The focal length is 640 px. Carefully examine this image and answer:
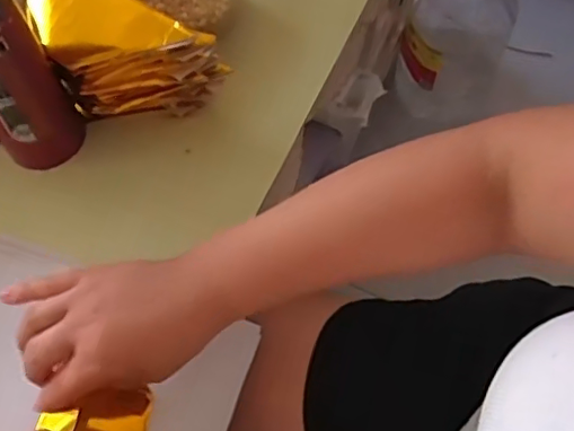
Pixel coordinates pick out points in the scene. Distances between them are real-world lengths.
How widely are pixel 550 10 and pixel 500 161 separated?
101.1cm

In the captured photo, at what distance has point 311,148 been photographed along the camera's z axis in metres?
0.952

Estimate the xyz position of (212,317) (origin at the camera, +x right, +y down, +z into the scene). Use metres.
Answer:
(-0.048, 0.064, 0.411)

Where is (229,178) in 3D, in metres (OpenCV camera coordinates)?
(-0.050, -0.033, 0.546)

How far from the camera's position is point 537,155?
34.6 cm

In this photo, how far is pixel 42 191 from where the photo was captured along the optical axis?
540 mm

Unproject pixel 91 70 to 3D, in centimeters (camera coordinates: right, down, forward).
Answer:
(-15.4, -11.5, 49.6)

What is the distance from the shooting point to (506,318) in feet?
1.788

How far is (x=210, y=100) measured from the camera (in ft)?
1.866

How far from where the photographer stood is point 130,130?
555 mm

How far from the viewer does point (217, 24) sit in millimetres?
571

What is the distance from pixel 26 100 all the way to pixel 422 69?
0.704 m

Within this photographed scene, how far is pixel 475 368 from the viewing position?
53.6cm

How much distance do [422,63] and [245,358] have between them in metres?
0.652

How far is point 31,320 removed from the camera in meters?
0.409
